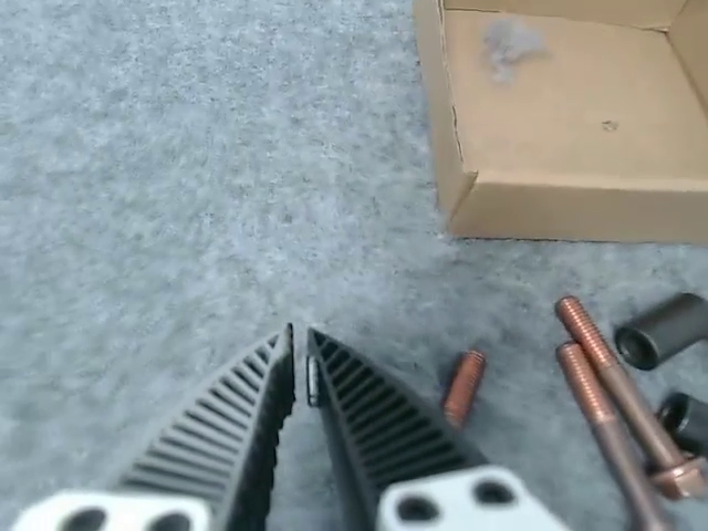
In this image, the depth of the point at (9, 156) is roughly 20.1 centimeters.
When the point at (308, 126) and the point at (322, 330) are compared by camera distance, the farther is the point at (308, 126).
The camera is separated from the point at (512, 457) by 16.3 centimeters.
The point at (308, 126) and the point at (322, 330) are 9.5 centimeters apart.
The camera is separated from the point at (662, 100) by 24.4 centimeters.
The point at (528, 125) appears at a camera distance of 22.9 centimeters.
